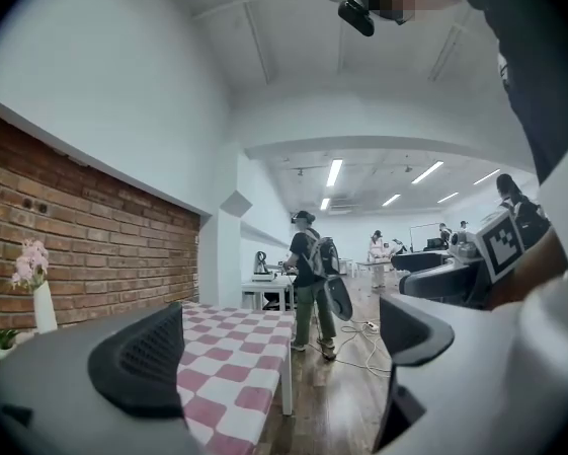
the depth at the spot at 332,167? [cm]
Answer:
It's roughly 303 cm from the lens.
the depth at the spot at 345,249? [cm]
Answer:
It's roughly 464 cm from the lens.
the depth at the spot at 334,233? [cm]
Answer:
It's roughly 480 cm from the lens.
